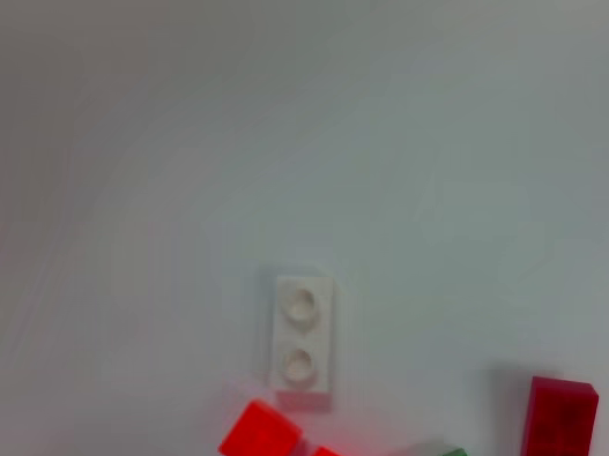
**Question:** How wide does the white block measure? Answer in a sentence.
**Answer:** The white block is approximately 0.6 in in width.

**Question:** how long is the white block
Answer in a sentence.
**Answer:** The maximum extent of the white block is roughly 1.4 in.

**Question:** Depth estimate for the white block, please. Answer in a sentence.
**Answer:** In this image, the depth of the white block is roughly 7.4 in.

